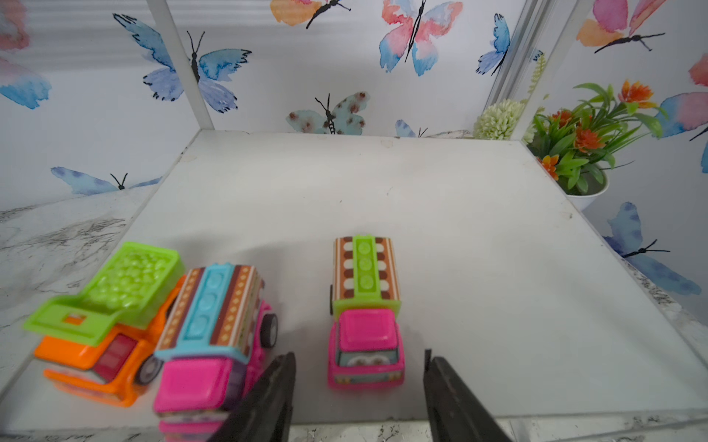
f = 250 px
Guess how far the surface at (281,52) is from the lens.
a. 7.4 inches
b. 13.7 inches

b

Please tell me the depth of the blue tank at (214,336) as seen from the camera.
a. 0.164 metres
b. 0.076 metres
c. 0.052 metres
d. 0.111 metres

b

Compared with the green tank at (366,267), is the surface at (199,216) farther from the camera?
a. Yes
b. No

a

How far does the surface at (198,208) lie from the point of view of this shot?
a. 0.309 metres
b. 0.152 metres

b

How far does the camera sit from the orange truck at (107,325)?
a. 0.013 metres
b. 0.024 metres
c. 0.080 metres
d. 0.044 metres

c

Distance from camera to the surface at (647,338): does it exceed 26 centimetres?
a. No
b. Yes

a

